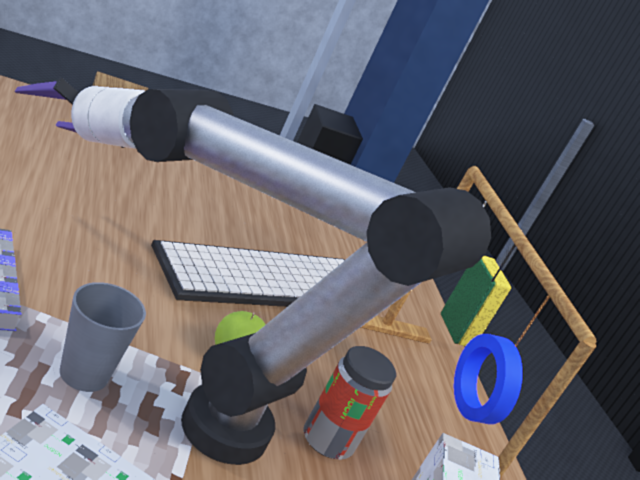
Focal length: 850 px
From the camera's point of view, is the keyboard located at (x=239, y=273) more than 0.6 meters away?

yes

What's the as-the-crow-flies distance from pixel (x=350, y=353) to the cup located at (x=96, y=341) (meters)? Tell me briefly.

About 0.30 meters.

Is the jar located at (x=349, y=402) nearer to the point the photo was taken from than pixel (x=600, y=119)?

yes

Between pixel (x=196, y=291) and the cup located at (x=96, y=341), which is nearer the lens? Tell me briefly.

Should be the cup located at (x=96, y=341).

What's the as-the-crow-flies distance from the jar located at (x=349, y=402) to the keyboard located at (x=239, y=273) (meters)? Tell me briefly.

Looks like 0.36 meters.

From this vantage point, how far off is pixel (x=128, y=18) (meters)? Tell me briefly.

It's 4.14 meters away.

